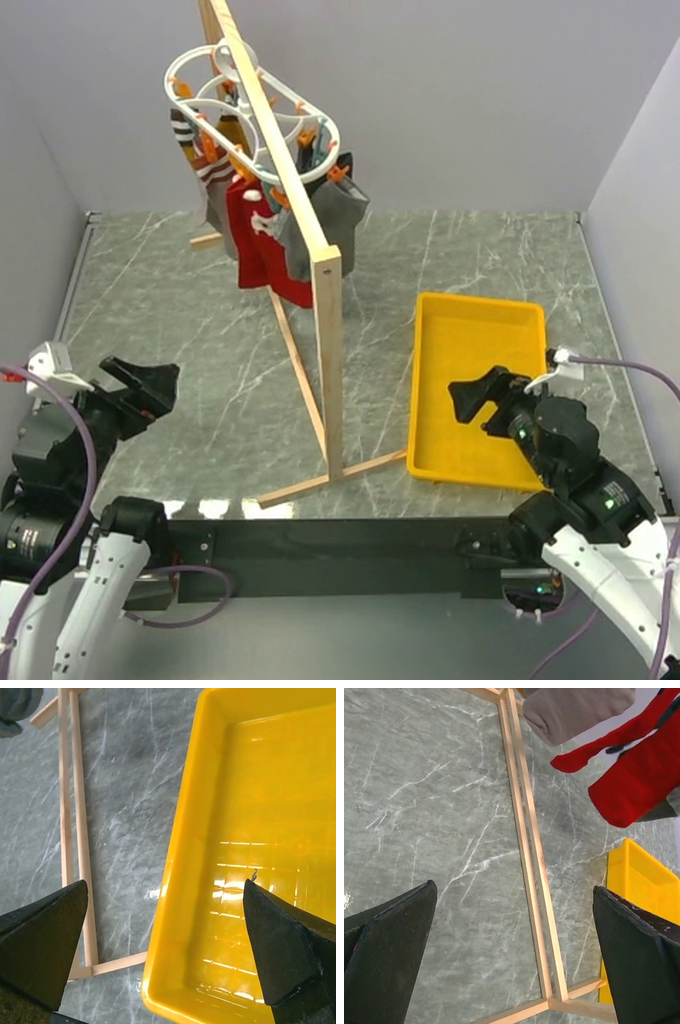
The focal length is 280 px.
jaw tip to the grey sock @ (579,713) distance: 31.2 cm.
